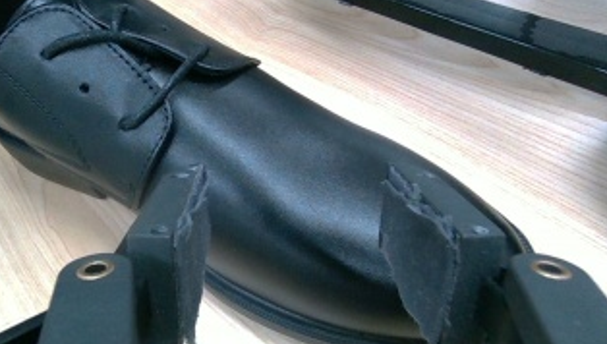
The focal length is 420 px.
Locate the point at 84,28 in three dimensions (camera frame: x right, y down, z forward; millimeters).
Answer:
(-89, -59, 163)

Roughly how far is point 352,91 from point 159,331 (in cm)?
20.2

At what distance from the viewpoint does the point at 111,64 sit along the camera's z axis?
16.3cm

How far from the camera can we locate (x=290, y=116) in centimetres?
17.5

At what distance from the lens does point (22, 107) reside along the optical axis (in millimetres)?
164

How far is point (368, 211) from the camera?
15.0cm

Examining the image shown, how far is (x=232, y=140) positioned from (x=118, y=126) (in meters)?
0.046

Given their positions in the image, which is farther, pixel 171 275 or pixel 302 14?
pixel 302 14

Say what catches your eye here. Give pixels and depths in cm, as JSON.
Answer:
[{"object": "shoe", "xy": [289, 136], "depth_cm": 16.9}]

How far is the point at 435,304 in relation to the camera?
0.082m

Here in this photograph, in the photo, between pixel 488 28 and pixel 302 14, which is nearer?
pixel 488 28

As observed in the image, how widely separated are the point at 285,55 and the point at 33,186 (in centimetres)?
17.4

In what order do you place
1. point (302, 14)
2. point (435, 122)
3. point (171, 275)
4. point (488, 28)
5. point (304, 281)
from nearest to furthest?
point (171, 275) → point (304, 281) → point (435, 122) → point (488, 28) → point (302, 14)

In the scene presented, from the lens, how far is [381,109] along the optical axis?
0.238m

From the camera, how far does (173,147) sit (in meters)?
0.162

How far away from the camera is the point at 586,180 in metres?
0.201

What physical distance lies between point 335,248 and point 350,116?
111mm

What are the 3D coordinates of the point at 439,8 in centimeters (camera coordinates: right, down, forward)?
(8.2, -10.0, 26.5)
